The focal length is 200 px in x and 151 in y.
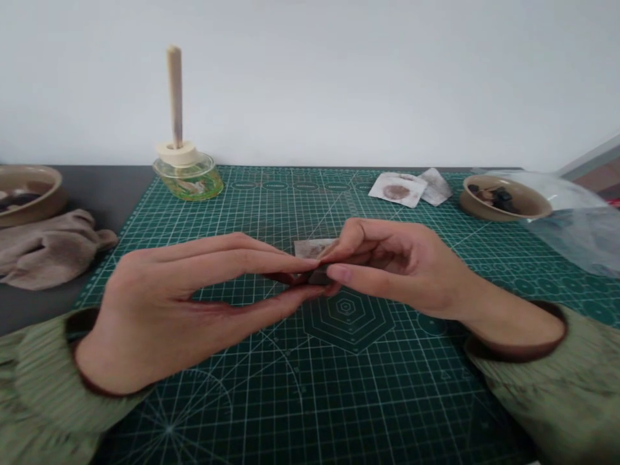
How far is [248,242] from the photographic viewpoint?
0.12 metres

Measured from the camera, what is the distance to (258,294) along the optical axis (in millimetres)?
150

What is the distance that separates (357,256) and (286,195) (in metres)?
0.18

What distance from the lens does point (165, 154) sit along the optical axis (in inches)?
8.64

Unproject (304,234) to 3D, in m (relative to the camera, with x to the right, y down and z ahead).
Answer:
(-0.007, 0.004, 0.256)

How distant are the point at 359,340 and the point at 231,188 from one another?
0.29 m

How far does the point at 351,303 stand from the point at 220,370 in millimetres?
132

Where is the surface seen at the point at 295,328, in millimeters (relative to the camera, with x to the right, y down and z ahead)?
(-14, 116, 181)

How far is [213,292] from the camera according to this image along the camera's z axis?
14.4cm

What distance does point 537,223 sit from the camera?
32.2 cm

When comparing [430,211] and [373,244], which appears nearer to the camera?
[373,244]

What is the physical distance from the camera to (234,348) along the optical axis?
16.6cm

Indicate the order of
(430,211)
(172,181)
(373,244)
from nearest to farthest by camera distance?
(373,244) < (172,181) < (430,211)

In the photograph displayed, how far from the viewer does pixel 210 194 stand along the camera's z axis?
0.894 feet

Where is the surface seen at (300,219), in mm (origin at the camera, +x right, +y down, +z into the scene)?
(-13, -23, 272)

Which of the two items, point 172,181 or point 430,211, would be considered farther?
point 430,211

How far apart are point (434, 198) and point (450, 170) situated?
0.15 metres

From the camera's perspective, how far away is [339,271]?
0.13 metres

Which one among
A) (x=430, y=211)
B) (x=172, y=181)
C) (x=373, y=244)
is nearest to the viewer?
(x=373, y=244)

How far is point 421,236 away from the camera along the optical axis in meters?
0.14

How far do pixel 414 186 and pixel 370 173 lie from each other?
0.280ft

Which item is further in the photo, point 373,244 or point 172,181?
point 172,181

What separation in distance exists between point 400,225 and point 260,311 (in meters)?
0.12
